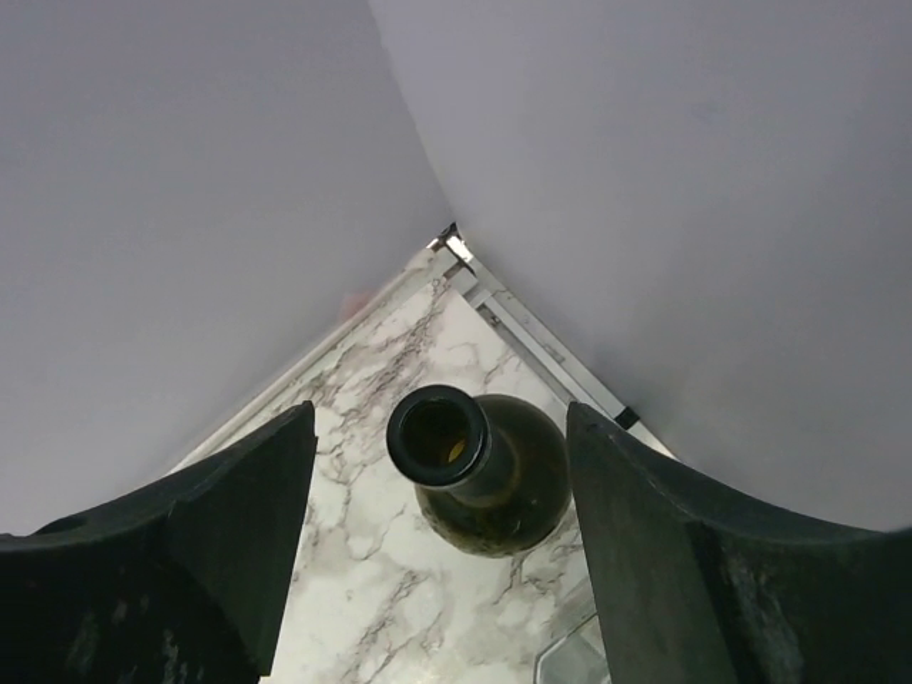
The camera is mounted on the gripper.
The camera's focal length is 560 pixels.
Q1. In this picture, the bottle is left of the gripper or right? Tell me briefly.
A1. Horizontally, the bottle is offset from the gripper to the right.

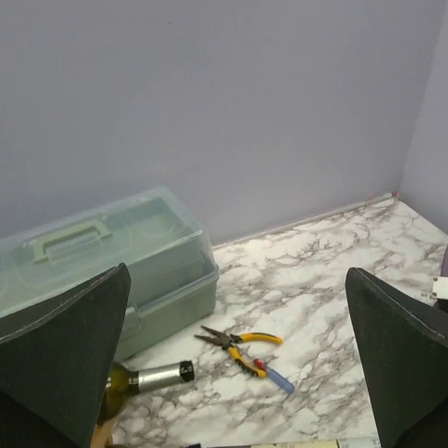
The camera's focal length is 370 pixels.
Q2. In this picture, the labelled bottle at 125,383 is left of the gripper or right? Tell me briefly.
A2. Horizontally, the labelled bottle at 125,383 is offset from the gripper to the left.

